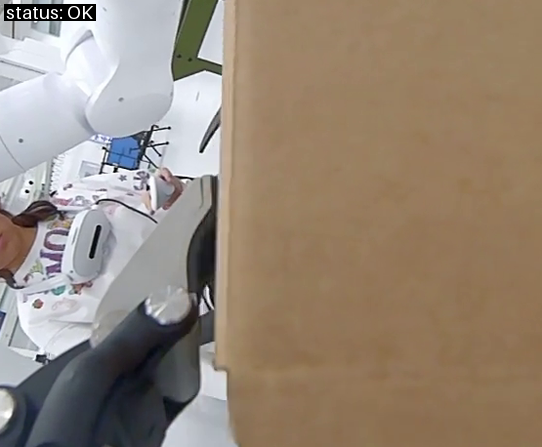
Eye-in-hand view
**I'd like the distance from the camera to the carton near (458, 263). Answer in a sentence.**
The carton near (458, 263) sits 67 mm from the camera.

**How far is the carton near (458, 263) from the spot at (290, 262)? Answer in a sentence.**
From the carton near (458, 263) to the spot at (290, 262) it is 24 mm.

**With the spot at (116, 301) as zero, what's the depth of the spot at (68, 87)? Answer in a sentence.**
The depth gap between the spot at (116, 301) and the farther spot at (68, 87) is 389 mm.

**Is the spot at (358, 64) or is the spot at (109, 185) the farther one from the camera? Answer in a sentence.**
When the spot at (358, 64) and the spot at (109, 185) are compared by camera distance, the farther is the spot at (109, 185).

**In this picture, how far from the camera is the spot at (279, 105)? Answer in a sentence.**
The depth at the spot at (279, 105) is 73 mm.

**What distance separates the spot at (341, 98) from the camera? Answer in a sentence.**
The distance from the camera to the spot at (341, 98) comes out to 75 mm.

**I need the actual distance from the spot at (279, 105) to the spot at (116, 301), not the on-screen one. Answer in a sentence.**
A string stretched from the spot at (279, 105) to the spot at (116, 301) would measure 49 mm.

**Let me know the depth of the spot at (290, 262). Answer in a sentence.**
The distance from the camera to the spot at (290, 262) comes out to 65 mm.

